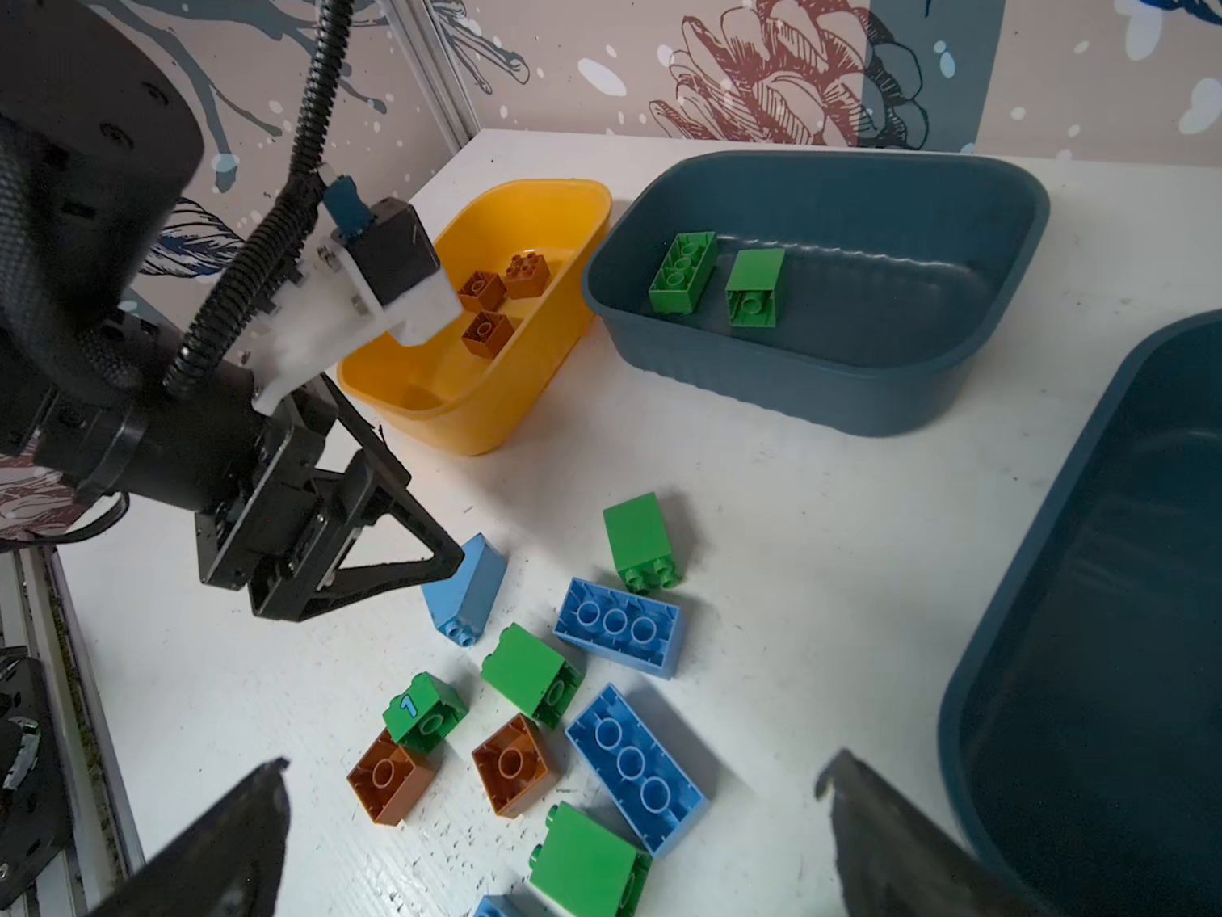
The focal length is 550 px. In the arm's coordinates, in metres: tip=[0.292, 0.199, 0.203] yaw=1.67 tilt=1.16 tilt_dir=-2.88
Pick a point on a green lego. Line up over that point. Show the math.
Green lego: pixel (588, 866)
Where the gripper would land: (709, 872)
Error right in the picture ~ -0.045 m
Error up in the picture ~ 0.001 m
Picture right, in the arm's axes = (cos(yaw), sin(yaw)) = (cos(1.67), sin(1.67)) = (-0.099, 0.995)
Picture up, in the arm's axes = (-sin(yaw), cos(yaw)) = (-0.995, -0.099)
Move = error right * picture right + error up * picture up = -0.045 * (-0.099, 0.995) + 0.001 * (-0.995, -0.099) = (0.003, -0.045) m
Target = tip + move = (0.292, 0.199) + (0.003, -0.045) = (0.295, 0.154) m
Distance to move = sqrt(0.003**2 + (-0.045)**2) = 0.045 m
Lined up already (within 0.02 m)? 0.045 >= 0.02, so no
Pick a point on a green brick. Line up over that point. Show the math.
Green brick: pixel (528, 671)
Where the gripper would land: (709, 872)
Error right in the picture ~ -0.073 m
Error up in the picture ~ 0.080 m
Picture right, in the arm's axes = (cos(yaw), sin(yaw)) = (cos(1.67), sin(1.67)) = (-0.099, 0.995)
Picture up, in the arm's axes = (-sin(yaw), cos(yaw)) = (-0.995, -0.099)
Move = error right * picture right + error up * picture up = -0.073 * (-0.099, 0.995) + 0.080 * (-0.995, -0.099) = (-0.072, -0.081) m
Target = tip + move = (0.292, 0.199) + (-0.072, -0.081) = (0.220, 0.118) m
Distance to move = sqrt((-0.072)**2 + (-0.081)**2) = 0.108 m
Lined up already (within 0.02 m)? 0.108 >= 0.02, so no
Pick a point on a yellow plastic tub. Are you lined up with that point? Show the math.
Yellow plastic tub: pixel (464, 401)
Where the gripper would land: (709, 872)
Error right in the picture ~ -0.110 m
Error up in the picture ~ 0.240 m
Picture right, in the arm's axes = (cos(yaw), sin(yaw)) = (cos(1.67), sin(1.67)) = (-0.099, 0.995)
Picture up, in the arm's axes = (-sin(yaw), cos(yaw)) = (-0.995, -0.099)
Move = error right * picture right + error up * picture up = -0.110 * (-0.099, 0.995) + 0.240 * (-0.995, -0.099) = (-0.228, -0.133) m
Target = tip + move = (0.292, 0.199) + (-0.228, -0.133) = (0.064, 0.066) m
Distance to move = sqrt((-0.228)**2 + (-0.133)**2) = 0.264 m
Lined up (within 0.02 m)? 0.264 >= 0.02, so no
